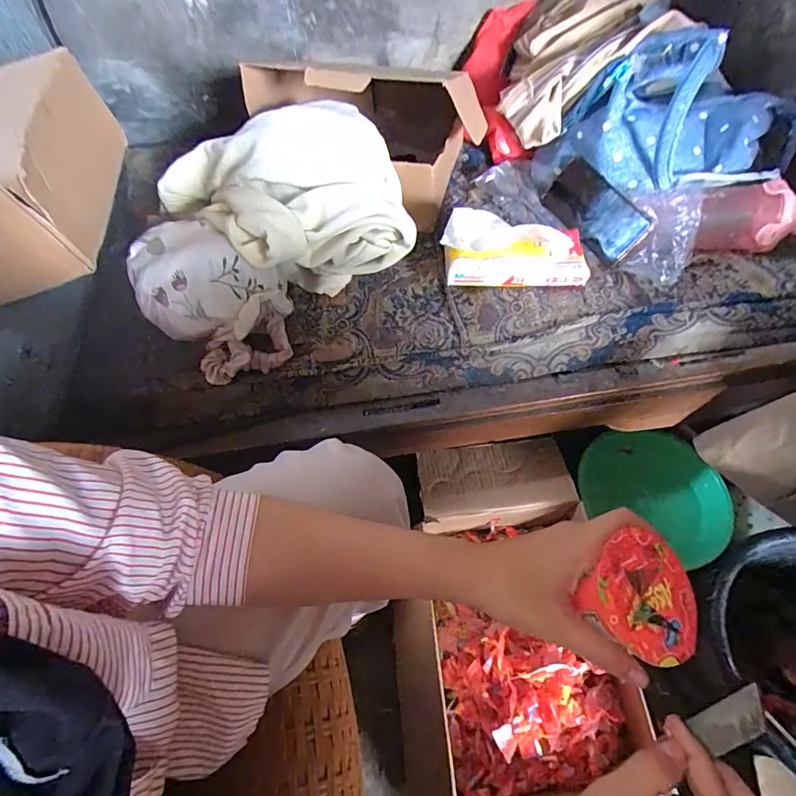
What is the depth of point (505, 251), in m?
0.539
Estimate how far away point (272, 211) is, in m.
0.503
